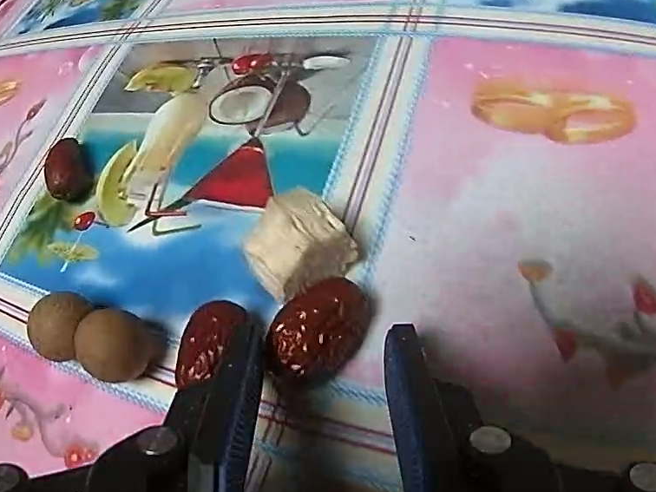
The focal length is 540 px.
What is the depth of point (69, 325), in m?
0.136
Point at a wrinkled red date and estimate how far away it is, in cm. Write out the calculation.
Position in the image: (318, 331)
Edge pixels: (284, 378), (354, 282)
Size in the image = sqrt((354 - 284)**2 + (378 - 282)**2) = 119 px
Physical size ~ 2.9 cm
Depth = focal length * physical size / size in the image = 540 * 2.9 / 119 = 13.2 cm
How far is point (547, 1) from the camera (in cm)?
18.6
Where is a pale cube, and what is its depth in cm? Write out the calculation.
Position in the image: (300, 246)
Edge pixels: (252, 271), (337, 217)
Size in the image = sqrt((337 - 252)**2 + (271 - 217)**2) = 101 px
Physical size ~ 2.5 cm
Depth = focal length * physical size / size in the image = 540 * 2.5 / 101 = 13.4 cm
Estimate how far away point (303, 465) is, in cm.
11.6
